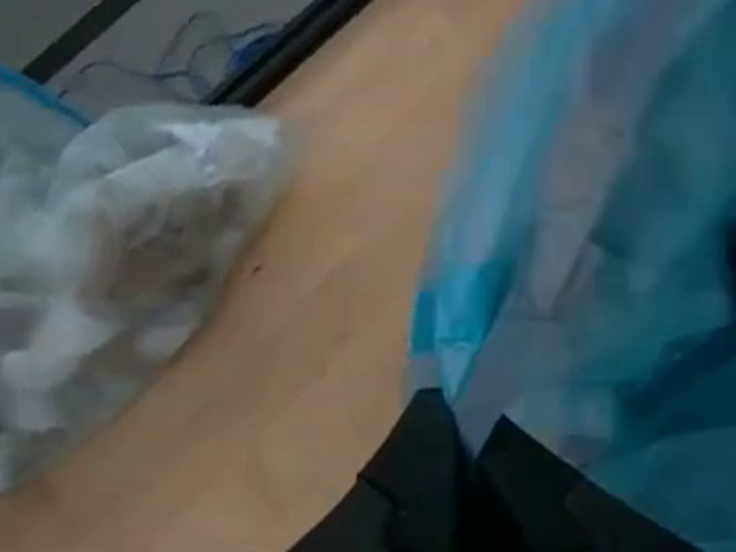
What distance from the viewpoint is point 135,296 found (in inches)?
15.15

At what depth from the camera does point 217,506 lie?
15.59 inches

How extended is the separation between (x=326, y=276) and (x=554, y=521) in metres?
0.377

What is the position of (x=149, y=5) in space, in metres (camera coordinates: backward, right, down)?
(-1.583, -0.494, -0.613)

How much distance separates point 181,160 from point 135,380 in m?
0.135

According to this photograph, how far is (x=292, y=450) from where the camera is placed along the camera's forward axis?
0.404 meters

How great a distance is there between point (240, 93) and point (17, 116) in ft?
0.469

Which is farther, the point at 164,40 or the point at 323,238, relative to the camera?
the point at 164,40

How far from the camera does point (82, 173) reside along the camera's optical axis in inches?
15.49

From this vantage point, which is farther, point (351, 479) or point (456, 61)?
point (456, 61)

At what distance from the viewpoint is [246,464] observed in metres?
0.402

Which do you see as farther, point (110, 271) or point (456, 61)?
point (456, 61)

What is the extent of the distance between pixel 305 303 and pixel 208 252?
68 millimetres

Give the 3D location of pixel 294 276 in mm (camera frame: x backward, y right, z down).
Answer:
(-440, -47, 0)

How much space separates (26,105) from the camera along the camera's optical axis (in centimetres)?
45.6

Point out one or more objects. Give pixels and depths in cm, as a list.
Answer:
- grey-white bag (34,322): 36.7 cm

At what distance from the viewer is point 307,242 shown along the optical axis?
447 millimetres

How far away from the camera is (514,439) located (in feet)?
0.280
